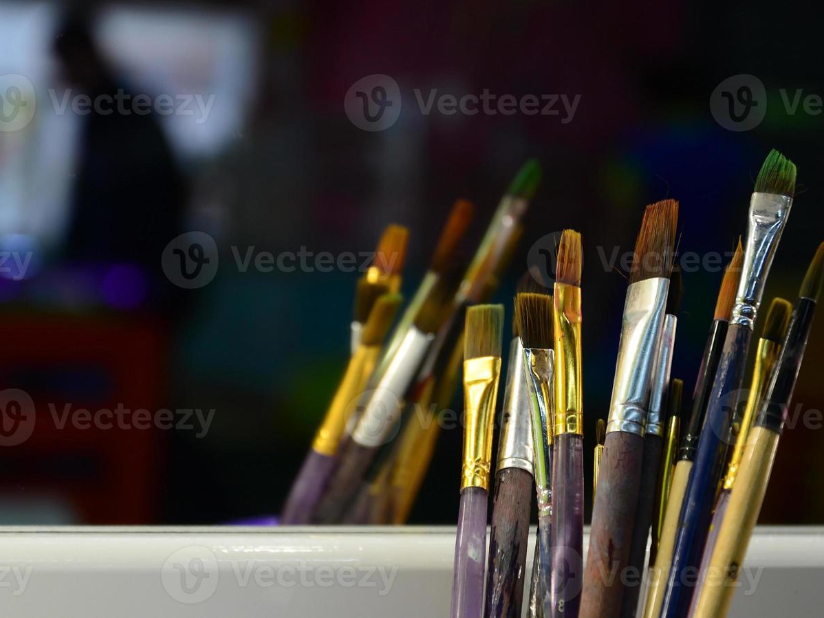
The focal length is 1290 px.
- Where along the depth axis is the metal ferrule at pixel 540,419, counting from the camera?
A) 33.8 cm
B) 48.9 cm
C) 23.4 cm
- A) 33.8 cm
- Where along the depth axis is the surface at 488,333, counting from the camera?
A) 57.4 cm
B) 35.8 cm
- B) 35.8 cm
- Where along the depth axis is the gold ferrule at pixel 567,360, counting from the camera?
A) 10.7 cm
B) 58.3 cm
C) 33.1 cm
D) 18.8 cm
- C) 33.1 cm
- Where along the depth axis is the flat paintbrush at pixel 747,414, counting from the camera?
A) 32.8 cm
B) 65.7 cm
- A) 32.8 cm
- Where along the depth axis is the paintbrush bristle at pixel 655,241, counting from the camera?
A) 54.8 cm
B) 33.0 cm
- B) 33.0 cm
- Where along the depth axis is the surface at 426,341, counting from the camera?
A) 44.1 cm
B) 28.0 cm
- A) 44.1 cm
